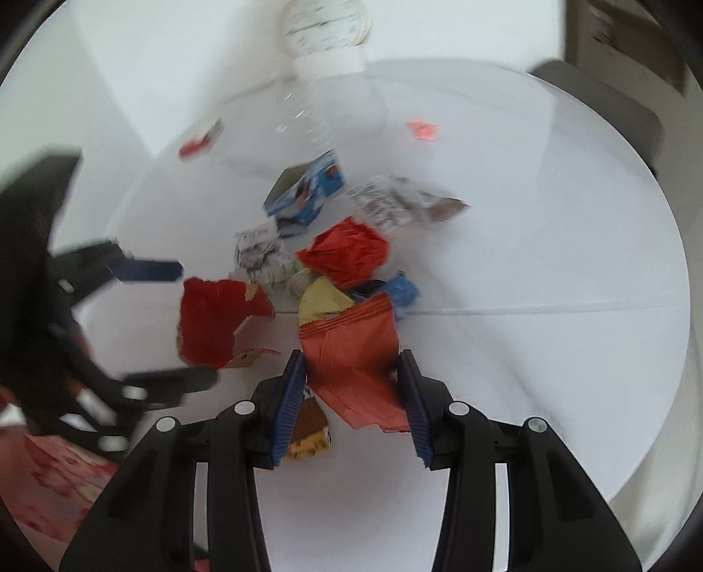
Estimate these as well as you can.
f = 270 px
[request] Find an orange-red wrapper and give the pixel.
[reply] 351,343
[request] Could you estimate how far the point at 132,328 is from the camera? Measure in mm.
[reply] About 272 millimetres.
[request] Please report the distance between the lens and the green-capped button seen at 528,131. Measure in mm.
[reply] No green-capped button in this image.
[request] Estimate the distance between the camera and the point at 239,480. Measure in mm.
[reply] About 47 millimetres.
